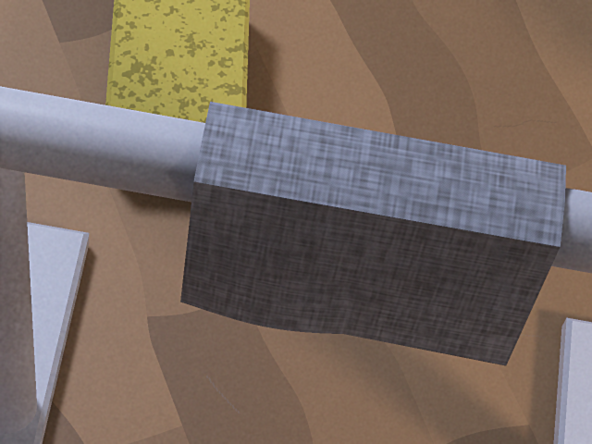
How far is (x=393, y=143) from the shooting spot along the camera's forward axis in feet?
1.57

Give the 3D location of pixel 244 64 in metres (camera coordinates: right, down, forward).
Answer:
(-0.021, -0.064, 0.705)

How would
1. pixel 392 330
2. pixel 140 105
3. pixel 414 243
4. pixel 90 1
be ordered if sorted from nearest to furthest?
1. pixel 414 243
2. pixel 392 330
3. pixel 140 105
4. pixel 90 1

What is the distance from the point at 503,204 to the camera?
0.47 meters

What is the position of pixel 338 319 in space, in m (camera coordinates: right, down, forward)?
(0.013, 0.029, 0.516)

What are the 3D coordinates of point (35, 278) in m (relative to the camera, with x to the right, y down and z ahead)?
(-0.102, 0.022, 0.675)

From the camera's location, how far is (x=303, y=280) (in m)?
0.50

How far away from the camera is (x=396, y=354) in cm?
68.9

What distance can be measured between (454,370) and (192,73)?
6.26 inches

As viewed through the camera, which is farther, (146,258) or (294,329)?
(146,258)

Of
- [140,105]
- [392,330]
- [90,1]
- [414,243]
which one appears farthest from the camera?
[90,1]

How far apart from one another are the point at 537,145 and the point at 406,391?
0.13 m

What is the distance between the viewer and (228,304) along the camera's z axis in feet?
1.70

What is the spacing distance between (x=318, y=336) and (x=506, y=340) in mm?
185

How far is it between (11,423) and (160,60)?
162mm

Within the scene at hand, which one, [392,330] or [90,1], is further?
[90,1]

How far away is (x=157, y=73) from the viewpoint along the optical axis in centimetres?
69.8

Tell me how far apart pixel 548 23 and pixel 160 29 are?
0.18 m

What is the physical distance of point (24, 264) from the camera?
0.54m

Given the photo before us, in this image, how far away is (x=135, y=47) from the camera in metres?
0.70

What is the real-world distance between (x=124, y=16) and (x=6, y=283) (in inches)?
7.82

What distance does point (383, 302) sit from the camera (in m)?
0.50
